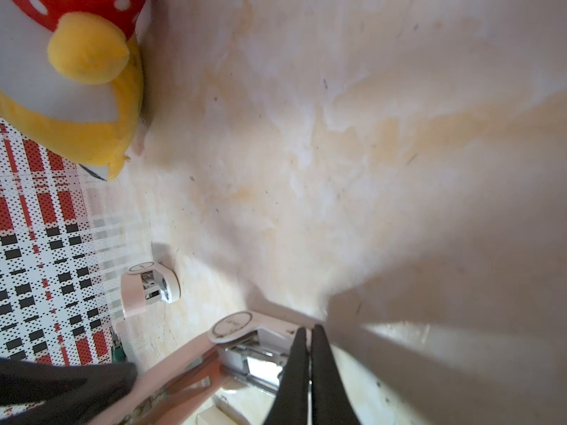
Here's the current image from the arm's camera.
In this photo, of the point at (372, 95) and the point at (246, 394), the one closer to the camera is the point at (372, 95).
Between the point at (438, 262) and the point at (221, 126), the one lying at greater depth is the point at (221, 126).
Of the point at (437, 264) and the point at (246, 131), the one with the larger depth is the point at (246, 131).
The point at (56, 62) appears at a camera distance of 12 cm.
